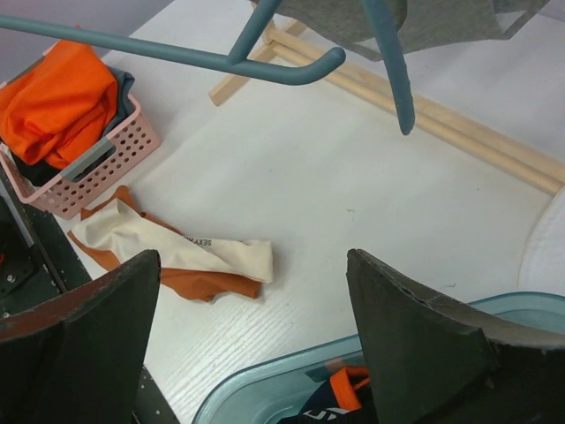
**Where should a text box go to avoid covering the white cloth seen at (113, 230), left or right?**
right

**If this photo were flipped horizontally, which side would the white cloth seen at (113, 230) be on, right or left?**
right

